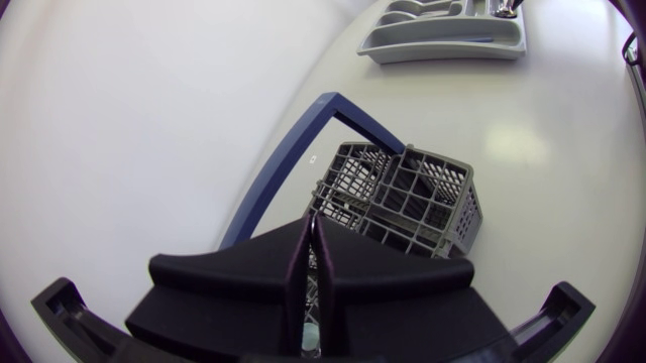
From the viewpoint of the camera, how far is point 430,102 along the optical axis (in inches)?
12.97

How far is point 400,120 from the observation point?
36.4cm

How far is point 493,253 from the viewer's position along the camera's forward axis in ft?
0.570

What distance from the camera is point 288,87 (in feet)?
2.395

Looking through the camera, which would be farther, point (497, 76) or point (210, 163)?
point (210, 163)

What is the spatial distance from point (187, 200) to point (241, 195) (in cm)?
17.5

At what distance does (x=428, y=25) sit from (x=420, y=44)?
8.3 centimetres

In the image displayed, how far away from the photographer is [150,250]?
561 millimetres

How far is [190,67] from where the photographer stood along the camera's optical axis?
1.803ft

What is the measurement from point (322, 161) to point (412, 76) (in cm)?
24.9

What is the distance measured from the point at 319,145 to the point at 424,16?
1.297 ft

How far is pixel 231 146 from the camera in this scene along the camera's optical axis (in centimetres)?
66.8

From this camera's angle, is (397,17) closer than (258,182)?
No

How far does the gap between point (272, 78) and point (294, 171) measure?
0.352m

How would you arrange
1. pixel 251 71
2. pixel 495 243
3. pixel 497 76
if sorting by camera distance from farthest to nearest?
pixel 251 71, pixel 497 76, pixel 495 243

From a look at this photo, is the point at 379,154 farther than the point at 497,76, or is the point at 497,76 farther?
the point at 497,76

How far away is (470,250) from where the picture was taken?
0.642 ft

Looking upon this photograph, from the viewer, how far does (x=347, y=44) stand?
65.3 centimetres

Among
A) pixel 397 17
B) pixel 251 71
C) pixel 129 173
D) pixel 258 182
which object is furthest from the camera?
pixel 251 71

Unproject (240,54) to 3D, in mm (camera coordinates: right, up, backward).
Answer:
(-223, 337, -622)

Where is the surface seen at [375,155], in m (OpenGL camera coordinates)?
(0.061, 0.009, -0.218)

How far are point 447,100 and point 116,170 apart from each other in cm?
80.1

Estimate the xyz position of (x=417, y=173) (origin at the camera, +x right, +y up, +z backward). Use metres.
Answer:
(0.081, -0.007, -0.165)
